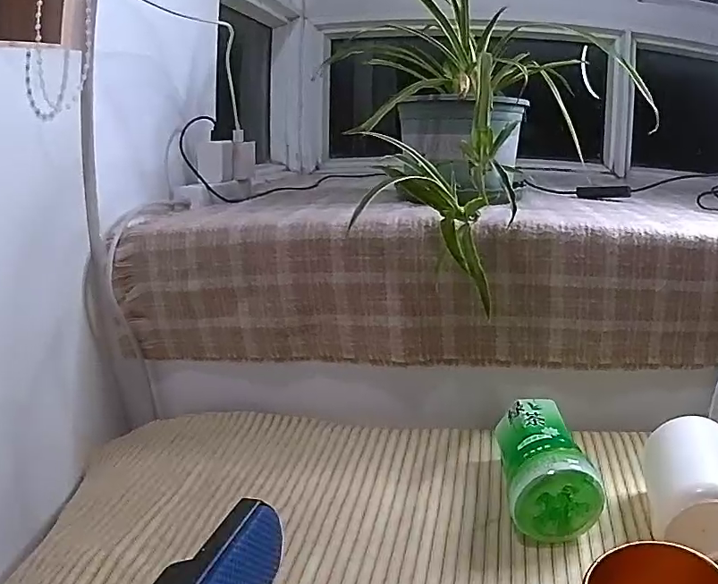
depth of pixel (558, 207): 551 mm
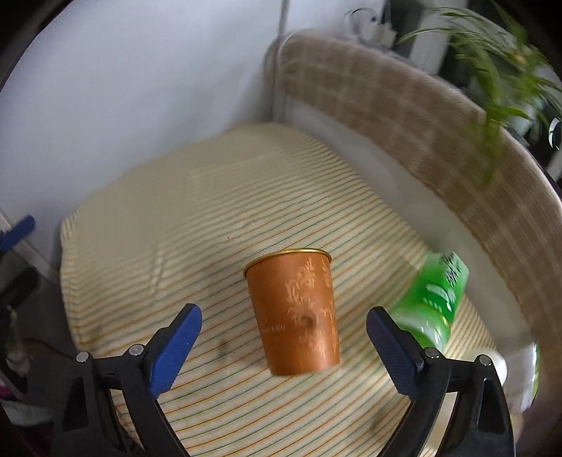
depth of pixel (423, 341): 132 mm
